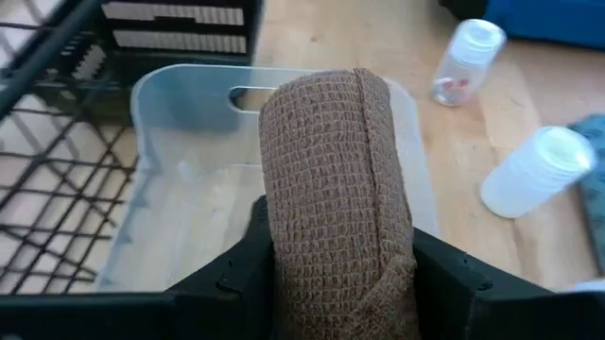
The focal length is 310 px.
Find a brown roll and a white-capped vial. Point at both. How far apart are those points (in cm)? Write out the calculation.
Brown roll: pixel (338, 211), depth ~ 7.5 cm
White-capped vial: pixel (477, 41), depth ~ 21.9 cm
Gap in the image plane ~ 15.7 cm
Depth gap = 21.9 - 7.5 = 14.4 cm
Distance = sqrt(gap in the image plane**2 + depth gap**2) = sqrt(15.7**2 + 14.4**2) = 21.3 cm
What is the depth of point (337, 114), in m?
0.08
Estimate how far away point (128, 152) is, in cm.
22.2
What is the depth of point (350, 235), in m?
0.07
